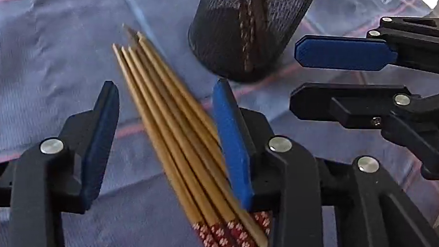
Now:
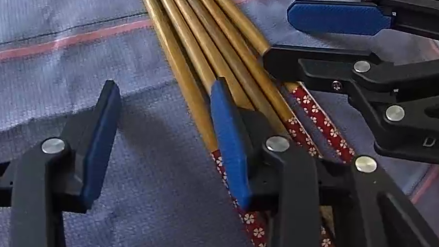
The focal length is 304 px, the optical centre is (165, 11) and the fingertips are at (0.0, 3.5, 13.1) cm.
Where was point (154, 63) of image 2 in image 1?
[146, 158]
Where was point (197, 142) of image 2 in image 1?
[182, 219]
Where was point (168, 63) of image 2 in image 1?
[156, 160]
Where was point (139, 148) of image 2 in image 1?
[137, 224]
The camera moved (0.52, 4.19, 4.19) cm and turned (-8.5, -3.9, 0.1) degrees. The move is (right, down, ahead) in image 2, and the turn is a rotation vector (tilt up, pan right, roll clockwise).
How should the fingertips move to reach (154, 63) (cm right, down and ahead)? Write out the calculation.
Match in image 1: (146, 158)
Lens distortion: too large to triangulate
Depth by eye ≈ 14.2 cm
Right of the camera = (x − centre x) × depth / focal length = (154 − 165) × 14.2 / 304 = -0.5 cm
Down from the camera = (y − centre y) × depth / focal length = (63 − 11) × 14.2 / 304 = 2.4 cm
Offset = (right, down, depth) − fingertips = (-0.5, 2.4, 14.2) − (0.0, 3.5, 13.1) = (-0.5, -1.1, 1.1) cm
Is that point where the fingertips would close? maybe
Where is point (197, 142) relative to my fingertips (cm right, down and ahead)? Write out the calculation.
Match in image 1: (182, 219)
Lens distortion: too large to triangulate
Depth by eye ≈ 11.9 cm
Right of the camera ≈ 1.4 cm
Down from the camera ≈ 5.6 cm
Offset = (right, down, depth) − fingertips = (1.4, 5.6, 11.9) − (0.0, 3.5, 13.1) = (1.4, 2.1, -1.2) cm
Is that point where the fingertips would close? maybe
